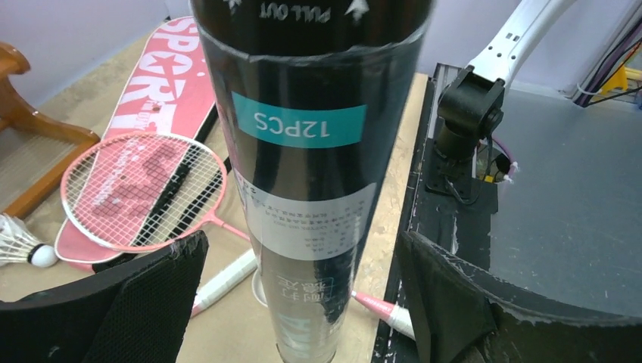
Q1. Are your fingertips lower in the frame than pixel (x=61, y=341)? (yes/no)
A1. No.

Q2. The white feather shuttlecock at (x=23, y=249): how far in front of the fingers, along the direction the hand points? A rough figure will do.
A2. 13 cm.

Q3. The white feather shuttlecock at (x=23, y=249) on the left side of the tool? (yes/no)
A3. Yes.

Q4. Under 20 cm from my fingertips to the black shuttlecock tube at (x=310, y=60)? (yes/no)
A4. Yes.

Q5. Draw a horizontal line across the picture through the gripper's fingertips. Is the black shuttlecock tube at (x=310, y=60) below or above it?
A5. Above.

